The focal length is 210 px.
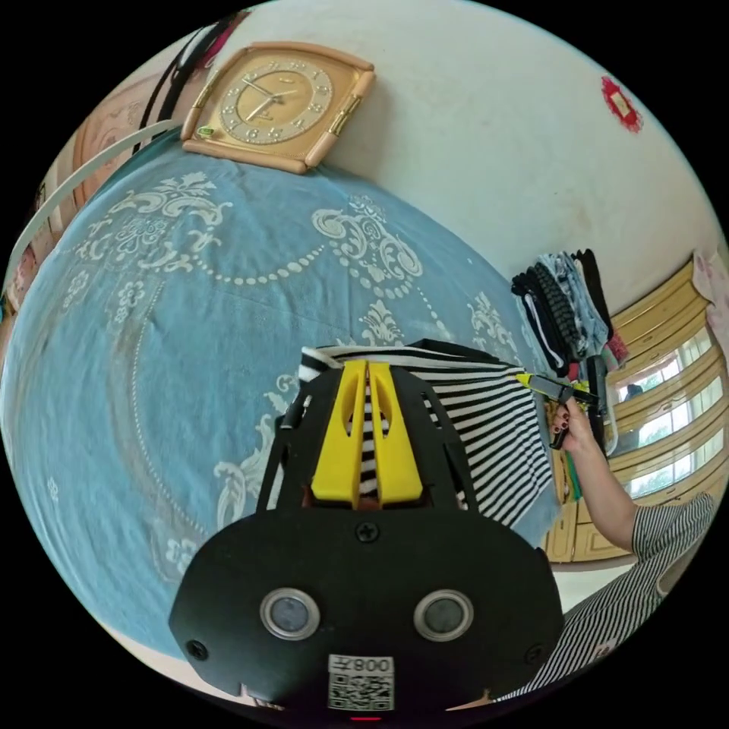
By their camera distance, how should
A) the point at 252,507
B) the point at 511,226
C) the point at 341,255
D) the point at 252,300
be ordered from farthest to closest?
the point at 511,226 > the point at 341,255 > the point at 252,300 > the point at 252,507

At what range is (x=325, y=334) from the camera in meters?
0.259

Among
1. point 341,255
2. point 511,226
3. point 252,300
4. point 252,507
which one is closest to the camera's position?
point 252,507

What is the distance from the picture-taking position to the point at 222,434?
6.38 inches

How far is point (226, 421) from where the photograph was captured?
0.551ft

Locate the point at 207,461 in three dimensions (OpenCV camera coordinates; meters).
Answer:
(-0.143, 0.078, 0.146)

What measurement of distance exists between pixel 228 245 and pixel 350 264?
0.632 feet

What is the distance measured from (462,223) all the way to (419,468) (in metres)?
0.881

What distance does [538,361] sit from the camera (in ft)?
2.272

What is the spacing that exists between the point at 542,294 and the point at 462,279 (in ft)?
1.613

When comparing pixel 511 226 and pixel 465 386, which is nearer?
pixel 465 386

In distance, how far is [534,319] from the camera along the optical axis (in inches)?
28.83

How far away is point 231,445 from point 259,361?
0.290 feet

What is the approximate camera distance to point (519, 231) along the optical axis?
62.4 centimetres

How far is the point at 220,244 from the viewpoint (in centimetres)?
21.9

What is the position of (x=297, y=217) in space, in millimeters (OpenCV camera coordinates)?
(-130, -274, 310)

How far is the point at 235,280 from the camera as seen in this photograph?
0.217 m

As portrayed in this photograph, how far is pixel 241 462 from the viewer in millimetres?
162

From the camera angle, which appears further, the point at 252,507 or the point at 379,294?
the point at 379,294

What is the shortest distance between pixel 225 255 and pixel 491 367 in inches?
19.40

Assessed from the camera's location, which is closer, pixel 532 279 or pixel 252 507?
pixel 252 507

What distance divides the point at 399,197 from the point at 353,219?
342 mm

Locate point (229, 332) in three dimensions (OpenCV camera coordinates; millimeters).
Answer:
(-149, -41, 196)
